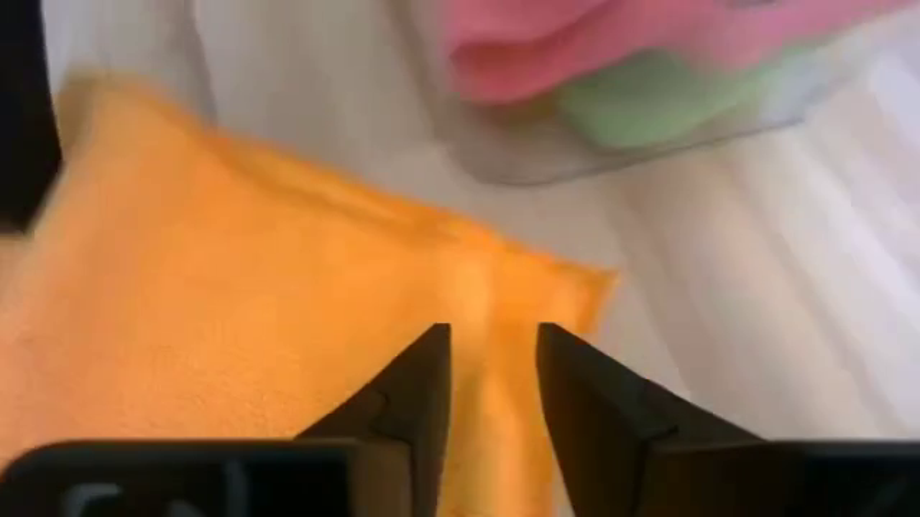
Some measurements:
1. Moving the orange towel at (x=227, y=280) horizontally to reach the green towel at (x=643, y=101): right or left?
Right
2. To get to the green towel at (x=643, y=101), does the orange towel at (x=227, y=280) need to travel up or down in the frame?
Up
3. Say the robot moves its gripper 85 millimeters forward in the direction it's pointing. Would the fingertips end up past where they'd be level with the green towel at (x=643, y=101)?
Yes
